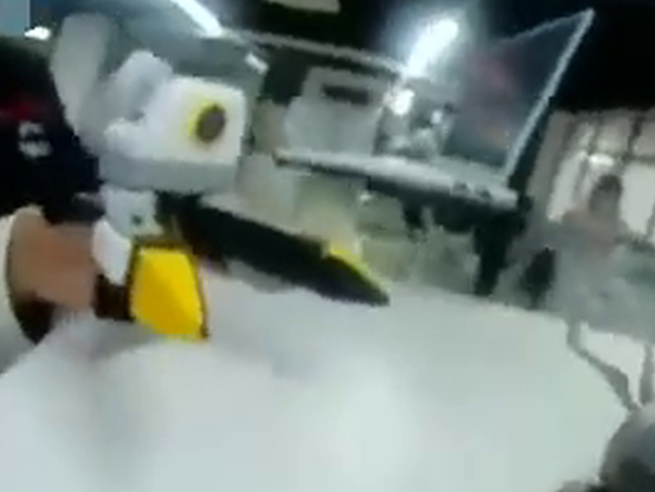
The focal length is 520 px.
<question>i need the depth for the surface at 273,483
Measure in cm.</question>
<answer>19.9 centimeters</answer>
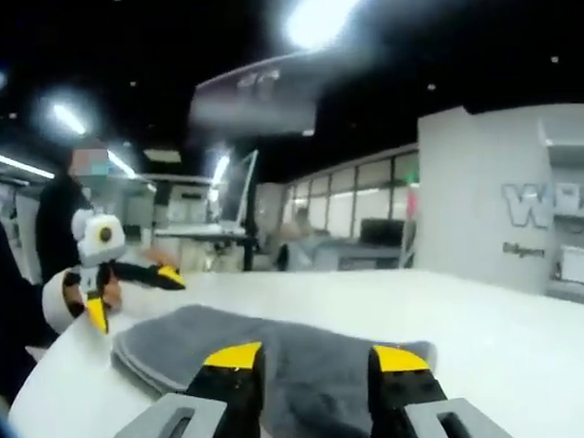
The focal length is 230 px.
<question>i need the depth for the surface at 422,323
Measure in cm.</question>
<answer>33.2 centimeters</answer>
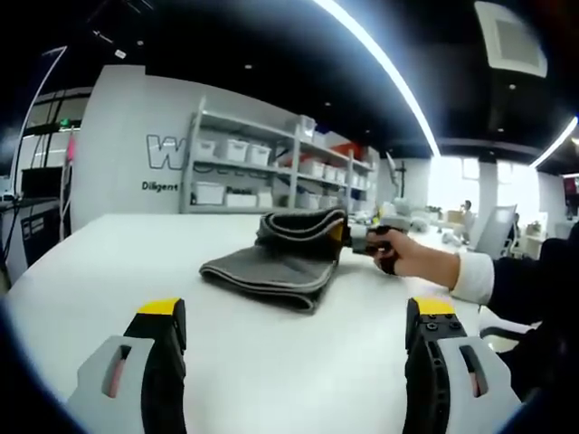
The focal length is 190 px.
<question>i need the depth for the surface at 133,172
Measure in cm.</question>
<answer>184.2 centimeters</answer>
